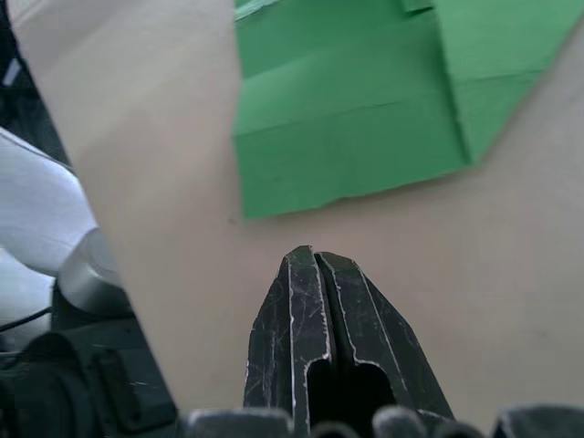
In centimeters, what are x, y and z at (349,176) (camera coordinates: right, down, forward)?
(1.9, -1.3, 11.7)

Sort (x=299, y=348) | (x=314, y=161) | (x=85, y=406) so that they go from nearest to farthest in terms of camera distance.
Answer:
1. (x=299, y=348)
2. (x=314, y=161)
3. (x=85, y=406)

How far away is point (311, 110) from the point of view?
130 millimetres

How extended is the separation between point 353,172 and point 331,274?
5.1 cm

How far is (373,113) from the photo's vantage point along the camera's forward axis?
0.389ft

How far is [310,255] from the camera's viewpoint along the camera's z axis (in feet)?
0.284

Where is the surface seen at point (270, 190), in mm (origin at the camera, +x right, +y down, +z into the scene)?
(-8, -9, 128)

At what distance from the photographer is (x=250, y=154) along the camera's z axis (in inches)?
5.28

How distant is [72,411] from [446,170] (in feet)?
0.863

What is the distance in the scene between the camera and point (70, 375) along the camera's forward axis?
240mm

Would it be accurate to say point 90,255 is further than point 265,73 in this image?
Yes

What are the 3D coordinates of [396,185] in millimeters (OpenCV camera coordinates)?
(32, -9, 110)

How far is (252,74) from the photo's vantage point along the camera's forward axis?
0.534ft

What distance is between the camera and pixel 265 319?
0.069 metres

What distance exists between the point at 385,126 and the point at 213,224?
72 mm

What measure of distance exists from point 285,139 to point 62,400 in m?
0.231

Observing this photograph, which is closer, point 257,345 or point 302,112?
point 257,345

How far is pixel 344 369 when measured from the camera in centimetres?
5.9

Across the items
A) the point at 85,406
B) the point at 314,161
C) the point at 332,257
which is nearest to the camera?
the point at 332,257

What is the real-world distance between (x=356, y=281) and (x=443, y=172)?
0.054 meters

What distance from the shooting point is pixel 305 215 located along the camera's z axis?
4.79 inches
